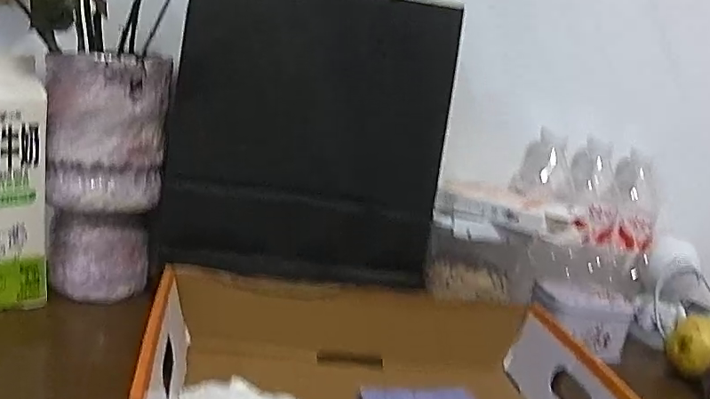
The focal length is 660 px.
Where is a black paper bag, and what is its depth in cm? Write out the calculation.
Position in the image: (308, 120)
Edges: (170, 113), (441, 152)
Size in the image = √((441 - 170)² + (152 - 113)²) = 274 px
Actual size ≈ 25.3 cm
Depth = focal length × actual size / size in the image = 660 × 25.3 / 274 = 60.9 cm
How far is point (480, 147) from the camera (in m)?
0.711
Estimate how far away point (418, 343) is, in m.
0.578
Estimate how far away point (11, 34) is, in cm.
65.1
